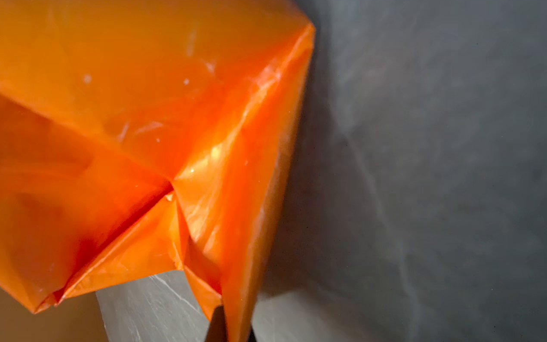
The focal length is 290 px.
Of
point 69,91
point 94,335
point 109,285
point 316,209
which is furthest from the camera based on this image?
point 94,335

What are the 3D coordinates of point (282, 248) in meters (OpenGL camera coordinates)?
(0.002, -0.025, -0.105)

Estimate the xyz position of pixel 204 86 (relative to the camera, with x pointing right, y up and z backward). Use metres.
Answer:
(-0.017, 0.019, -0.068)

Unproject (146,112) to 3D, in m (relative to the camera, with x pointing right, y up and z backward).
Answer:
(-0.029, 0.013, -0.062)

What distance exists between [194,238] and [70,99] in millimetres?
59

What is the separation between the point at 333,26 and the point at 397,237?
0.163 feet

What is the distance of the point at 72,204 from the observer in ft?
0.298

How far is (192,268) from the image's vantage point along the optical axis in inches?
3.82

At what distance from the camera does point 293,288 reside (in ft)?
0.347

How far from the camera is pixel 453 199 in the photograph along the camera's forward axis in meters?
0.064

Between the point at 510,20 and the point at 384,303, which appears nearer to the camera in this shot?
the point at 510,20

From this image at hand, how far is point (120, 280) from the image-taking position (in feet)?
0.377

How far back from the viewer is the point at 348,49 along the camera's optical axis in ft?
0.235

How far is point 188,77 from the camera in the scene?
6.4 cm

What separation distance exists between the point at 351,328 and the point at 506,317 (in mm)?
39

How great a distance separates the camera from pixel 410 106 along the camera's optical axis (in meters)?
0.066

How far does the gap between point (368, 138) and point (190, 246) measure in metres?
0.065

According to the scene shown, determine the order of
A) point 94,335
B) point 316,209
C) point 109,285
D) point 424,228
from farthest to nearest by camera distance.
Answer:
point 94,335, point 109,285, point 316,209, point 424,228

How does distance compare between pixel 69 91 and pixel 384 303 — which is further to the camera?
pixel 384 303

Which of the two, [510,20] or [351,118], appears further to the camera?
[351,118]

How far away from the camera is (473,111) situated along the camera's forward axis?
59mm

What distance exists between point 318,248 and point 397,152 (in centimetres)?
3.8

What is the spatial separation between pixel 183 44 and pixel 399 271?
0.070 metres
